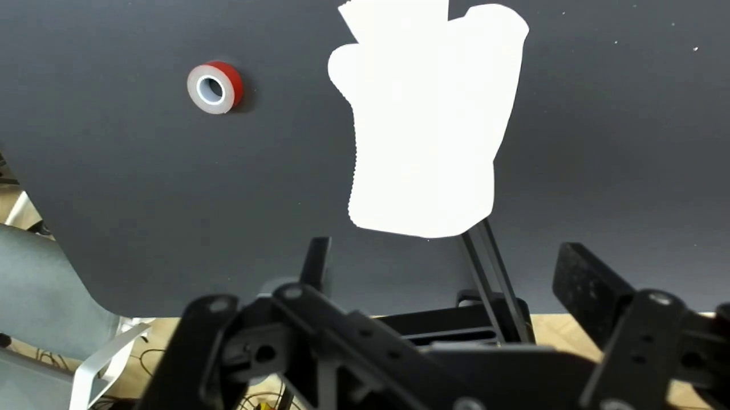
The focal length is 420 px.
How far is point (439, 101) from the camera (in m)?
0.217
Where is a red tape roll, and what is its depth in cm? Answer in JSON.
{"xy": [214, 78], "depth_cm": 43.2}
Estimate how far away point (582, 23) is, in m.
0.380
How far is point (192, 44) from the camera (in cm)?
44.2
